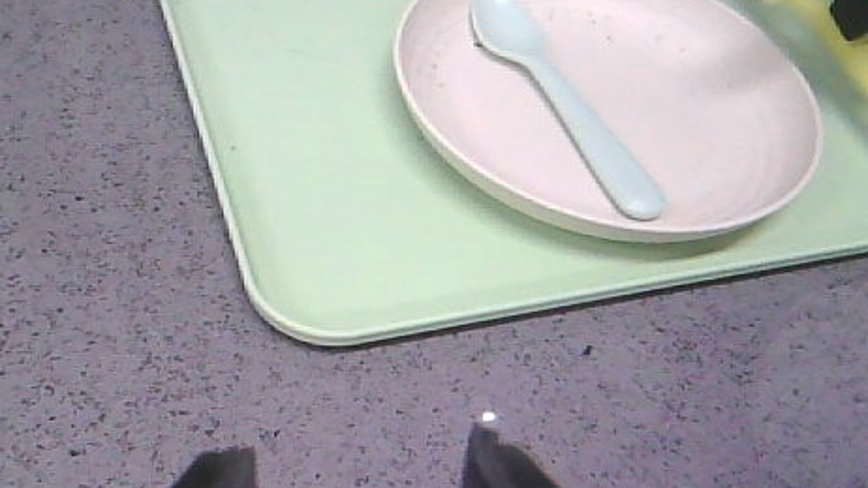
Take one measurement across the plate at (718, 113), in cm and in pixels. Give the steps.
Physical size: about 19.5 cm
Edge pixels: (395, 46), (820, 152)
Size in the image = sqrt((820 - 395)^2 + (152 - 46)^2) = 438 px
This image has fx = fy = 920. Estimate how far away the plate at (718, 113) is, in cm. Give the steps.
Distance = focal length * physical size / size in the image = 920 * 19.5 / 438 = 41.0 cm
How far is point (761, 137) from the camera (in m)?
0.438
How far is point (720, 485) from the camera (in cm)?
33.1
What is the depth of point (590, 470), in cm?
32.9
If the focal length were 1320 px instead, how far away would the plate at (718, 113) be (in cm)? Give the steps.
Distance = focal length * physical size / size in the image = 1320 * 19.5 / 438 = 58.8 cm
